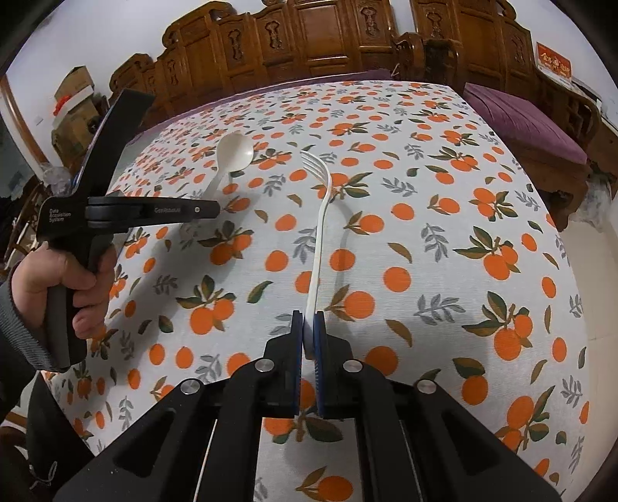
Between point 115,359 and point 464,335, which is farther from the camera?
point 115,359

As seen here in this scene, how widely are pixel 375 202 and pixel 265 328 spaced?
14.8 cm

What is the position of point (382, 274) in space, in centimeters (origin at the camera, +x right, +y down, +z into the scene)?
(5.7, 1.0, 17.2)

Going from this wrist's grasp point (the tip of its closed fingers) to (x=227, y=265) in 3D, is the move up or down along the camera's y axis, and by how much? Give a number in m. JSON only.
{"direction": "up", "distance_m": 0.032}

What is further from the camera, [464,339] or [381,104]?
[381,104]

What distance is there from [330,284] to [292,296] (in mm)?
29

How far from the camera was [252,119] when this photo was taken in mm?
410

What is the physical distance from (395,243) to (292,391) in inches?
5.84

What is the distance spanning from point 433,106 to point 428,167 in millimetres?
224

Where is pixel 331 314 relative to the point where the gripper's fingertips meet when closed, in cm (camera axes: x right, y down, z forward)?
(1.6, 0.1, 3.5)

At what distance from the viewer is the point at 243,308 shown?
180 mm

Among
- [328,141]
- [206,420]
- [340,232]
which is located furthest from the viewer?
[328,141]

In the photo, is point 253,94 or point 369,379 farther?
point 253,94

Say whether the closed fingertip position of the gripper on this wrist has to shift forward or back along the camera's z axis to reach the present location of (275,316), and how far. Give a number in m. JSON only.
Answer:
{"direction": "forward", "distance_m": 0.042}

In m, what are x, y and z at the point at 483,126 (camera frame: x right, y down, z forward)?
(0.299, -0.227, 0.271)

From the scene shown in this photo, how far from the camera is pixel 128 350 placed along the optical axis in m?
0.177

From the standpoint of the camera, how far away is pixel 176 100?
3.636 feet

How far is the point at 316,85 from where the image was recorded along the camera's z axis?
0.481 m

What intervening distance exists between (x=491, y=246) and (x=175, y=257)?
0.311m

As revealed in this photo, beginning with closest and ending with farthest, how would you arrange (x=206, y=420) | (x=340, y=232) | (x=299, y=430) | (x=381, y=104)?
1. (x=206, y=420)
2. (x=299, y=430)
3. (x=340, y=232)
4. (x=381, y=104)

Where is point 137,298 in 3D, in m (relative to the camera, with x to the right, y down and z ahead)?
(-0.188, 0.042, 0.212)

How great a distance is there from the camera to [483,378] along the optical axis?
112 millimetres

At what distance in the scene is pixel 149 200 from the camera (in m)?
0.124

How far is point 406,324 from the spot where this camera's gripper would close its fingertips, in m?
0.069

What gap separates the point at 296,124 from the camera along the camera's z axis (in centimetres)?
34.7

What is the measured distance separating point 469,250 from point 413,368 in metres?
0.109

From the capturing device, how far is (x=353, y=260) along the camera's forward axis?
7.25 inches
